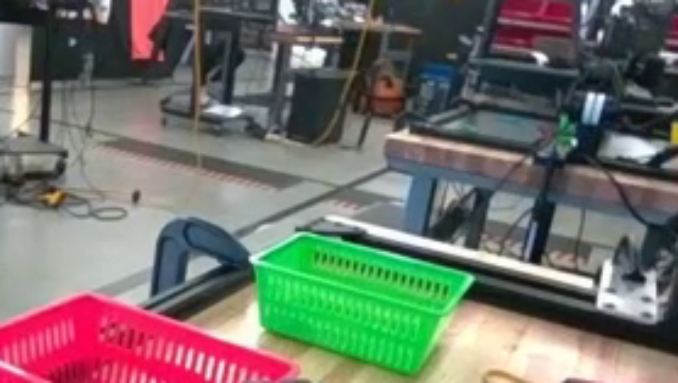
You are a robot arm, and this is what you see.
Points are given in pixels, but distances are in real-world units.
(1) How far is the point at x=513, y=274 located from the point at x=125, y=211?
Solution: My estimate is 3.425 m.
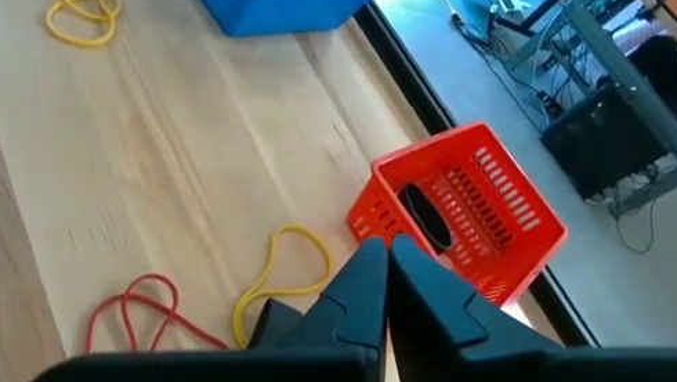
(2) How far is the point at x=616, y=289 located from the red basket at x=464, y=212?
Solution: My estimate is 2.345 m.
